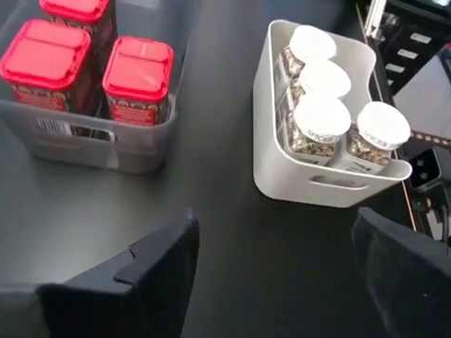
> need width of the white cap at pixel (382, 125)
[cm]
A gripper closing on the white cap at pixel (382, 125) needs an opening of about 4.6 cm.
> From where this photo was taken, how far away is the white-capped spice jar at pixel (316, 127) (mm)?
Measured from the camera, the white-capped spice jar at pixel (316, 127) is 238 mm away.
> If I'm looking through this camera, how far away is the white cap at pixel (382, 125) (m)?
From the viewpoint of this photo, the white cap at pixel (382, 125) is 0.258 m away.
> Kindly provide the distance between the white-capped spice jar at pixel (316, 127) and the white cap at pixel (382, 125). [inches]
A string stretched from the white-capped spice jar at pixel (316, 127) to the white cap at pixel (382, 125) would measure 2.6 in.
